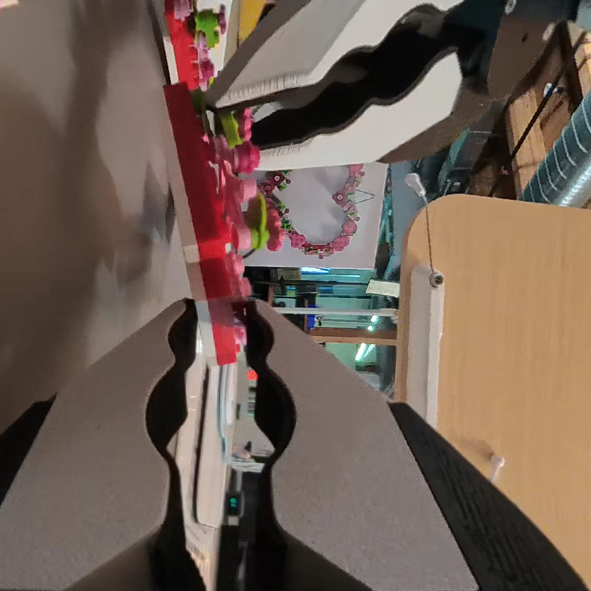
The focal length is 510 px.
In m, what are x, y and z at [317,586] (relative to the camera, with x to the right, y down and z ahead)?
(0.002, 0.040, 0.066)

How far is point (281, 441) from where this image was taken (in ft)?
0.319

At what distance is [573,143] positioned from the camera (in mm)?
3681

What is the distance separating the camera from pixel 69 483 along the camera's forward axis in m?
0.072

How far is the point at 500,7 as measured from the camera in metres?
0.188

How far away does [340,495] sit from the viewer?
0.249 ft

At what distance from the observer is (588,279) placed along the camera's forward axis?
1.588 ft

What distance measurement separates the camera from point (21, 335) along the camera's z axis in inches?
4.05

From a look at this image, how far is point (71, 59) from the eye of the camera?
0.128 meters

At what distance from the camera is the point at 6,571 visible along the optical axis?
58mm
